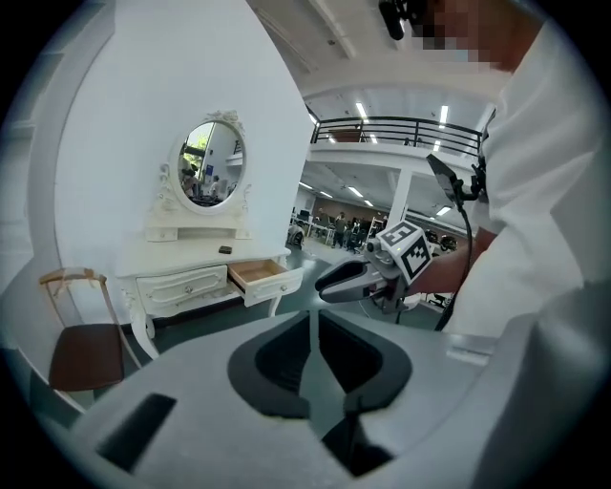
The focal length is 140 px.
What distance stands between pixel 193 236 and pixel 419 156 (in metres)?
4.064

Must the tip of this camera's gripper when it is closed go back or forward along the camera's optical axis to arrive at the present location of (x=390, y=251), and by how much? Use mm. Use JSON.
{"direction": "forward", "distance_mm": 88}

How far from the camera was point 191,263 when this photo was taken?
0.547m

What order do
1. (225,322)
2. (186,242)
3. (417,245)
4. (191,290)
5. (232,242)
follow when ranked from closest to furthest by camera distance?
(417,245) → (191,290) → (186,242) → (232,242) → (225,322)

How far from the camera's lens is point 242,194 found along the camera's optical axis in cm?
108.4

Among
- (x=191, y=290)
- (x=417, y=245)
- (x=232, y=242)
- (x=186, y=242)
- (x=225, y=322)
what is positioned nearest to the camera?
(x=417, y=245)

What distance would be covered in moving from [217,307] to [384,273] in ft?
5.108

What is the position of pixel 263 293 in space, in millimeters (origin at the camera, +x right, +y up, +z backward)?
(-229, -259, -690)

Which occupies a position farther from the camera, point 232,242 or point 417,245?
point 232,242

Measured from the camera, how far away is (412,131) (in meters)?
2.705

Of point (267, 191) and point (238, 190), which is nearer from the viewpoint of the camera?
point (238, 190)

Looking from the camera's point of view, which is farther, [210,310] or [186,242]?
[210,310]

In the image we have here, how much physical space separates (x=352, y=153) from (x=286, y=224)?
2.923 meters

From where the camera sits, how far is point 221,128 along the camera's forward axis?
81.0cm

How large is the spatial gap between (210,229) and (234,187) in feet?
1.275

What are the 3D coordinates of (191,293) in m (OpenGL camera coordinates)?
(-0.556, -0.242, -0.549)

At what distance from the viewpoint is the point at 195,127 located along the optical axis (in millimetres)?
624

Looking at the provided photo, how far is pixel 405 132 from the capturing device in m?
2.777

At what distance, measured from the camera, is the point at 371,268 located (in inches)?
9.13

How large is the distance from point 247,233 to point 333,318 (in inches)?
44.55

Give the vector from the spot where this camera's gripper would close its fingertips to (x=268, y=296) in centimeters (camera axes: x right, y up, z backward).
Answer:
(-22.1, -23.2, -61.0)

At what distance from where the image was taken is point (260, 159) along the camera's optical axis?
1.115 m

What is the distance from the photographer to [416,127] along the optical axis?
2.584 m

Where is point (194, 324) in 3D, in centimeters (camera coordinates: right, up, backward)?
(-101.5, -72.2, -97.3)

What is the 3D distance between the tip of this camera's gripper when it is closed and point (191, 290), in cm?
73.2

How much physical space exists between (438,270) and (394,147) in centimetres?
378.2

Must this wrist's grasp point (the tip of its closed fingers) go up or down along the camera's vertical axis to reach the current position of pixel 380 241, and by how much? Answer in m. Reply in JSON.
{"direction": "up", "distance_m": 0.056}
